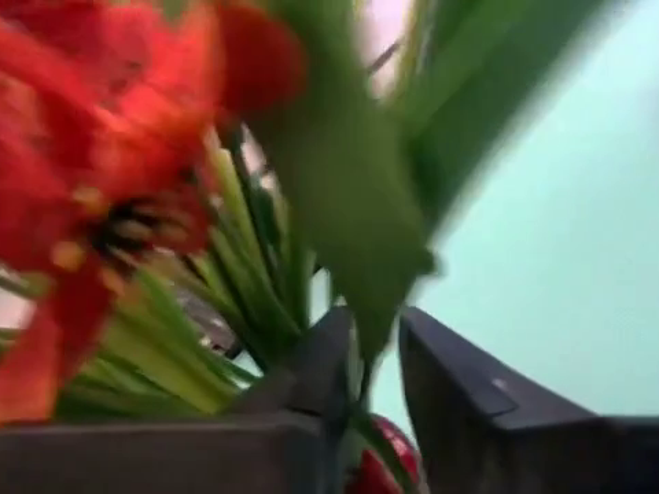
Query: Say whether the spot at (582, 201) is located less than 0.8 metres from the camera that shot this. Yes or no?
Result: Yes
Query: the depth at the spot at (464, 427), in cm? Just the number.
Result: 6.4
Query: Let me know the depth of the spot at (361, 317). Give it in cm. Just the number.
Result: 10.1
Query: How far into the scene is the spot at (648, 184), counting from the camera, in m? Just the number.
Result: 0.334
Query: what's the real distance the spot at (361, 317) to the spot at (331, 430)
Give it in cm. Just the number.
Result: 4.0
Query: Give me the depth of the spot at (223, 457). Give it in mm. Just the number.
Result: 36
